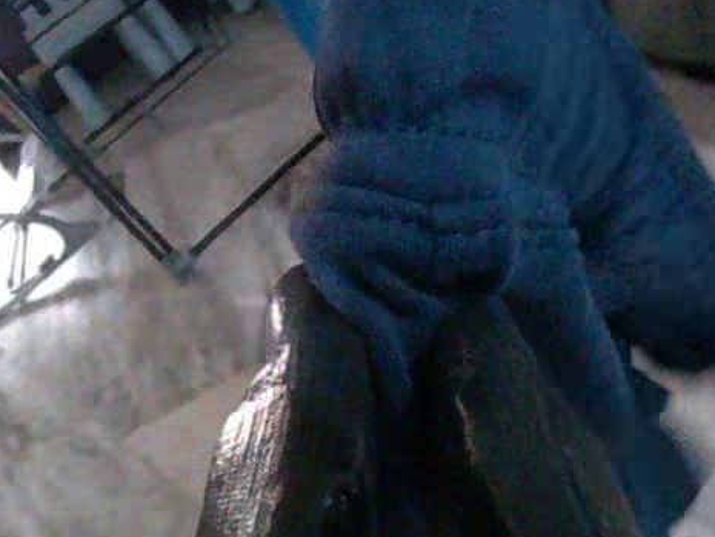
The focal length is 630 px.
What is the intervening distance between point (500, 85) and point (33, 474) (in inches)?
47.32

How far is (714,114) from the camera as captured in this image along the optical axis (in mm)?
1001

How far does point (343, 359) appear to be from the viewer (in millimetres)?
68

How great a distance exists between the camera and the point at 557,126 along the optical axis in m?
0.10

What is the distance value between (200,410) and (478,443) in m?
1.01

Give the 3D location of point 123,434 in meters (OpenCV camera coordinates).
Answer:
(-0.398, 0.282, 1.042)

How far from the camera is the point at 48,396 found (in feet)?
3.85

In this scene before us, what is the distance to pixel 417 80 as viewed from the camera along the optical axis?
81 mm

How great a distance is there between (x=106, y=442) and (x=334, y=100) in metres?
1.10

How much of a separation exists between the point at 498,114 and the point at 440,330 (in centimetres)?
3.3

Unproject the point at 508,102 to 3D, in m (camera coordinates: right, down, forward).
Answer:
(0.021, -0.023, 0.087)

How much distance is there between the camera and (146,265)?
51.66 inches

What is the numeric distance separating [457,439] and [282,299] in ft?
0.09

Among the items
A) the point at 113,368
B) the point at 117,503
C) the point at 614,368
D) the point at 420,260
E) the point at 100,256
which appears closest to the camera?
the point at 420,260

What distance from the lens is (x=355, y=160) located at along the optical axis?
7.8cm

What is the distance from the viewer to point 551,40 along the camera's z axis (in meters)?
0.09

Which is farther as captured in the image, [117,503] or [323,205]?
[117,503]

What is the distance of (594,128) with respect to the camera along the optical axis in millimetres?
102

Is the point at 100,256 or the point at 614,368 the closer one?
the point at 614,368

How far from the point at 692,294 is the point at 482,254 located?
6.8 cm

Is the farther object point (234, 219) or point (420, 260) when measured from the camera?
point (234, 219)

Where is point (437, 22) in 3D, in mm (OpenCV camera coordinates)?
(10, -32, 81)

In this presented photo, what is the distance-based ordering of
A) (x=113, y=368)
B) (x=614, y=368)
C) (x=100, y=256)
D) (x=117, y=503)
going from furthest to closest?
(x=100, y=256)
(x=113, y=368)
(x=117, y=503)
(x=614, y=368)
